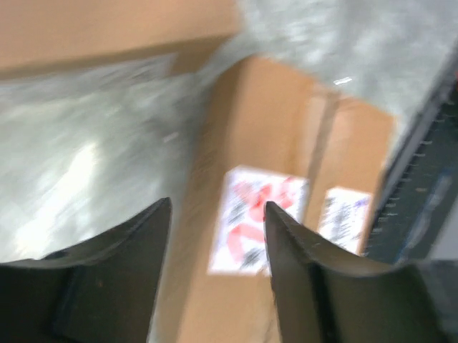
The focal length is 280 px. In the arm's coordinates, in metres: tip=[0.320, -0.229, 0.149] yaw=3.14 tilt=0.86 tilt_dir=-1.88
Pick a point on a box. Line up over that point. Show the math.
Box: at (48, 36)
Where the gripper would land: (177, 181)
Gap right in the image ≈ -0.083 m
Gap up in the image ≈ 0.089 m
Image right, in the arm's axes = (cos(yaw), sin(yaw)) = (cos(3.14), sin(3.14)) = (-1.000, 0.002)
Image up, in the arm's axes = (-sin(yaw), cos(yaw)) = (-0.002, -1.000)
Move = gap right × image right + gap up × image up = -0.083 × (-1.000, 0.002) + 0.089 × (-0.002, -1.000) = (0.083, -0.089) m
Goal = tip + move = (0.320, -0.229) + (0.083, -0.089) = (0.403, -0.318) m
Length of the move = √(0.083² + (-0.089)²) = 0.122 m
Already lined up (within 0.02 m)? 0.122 ≥ 0.02, so no
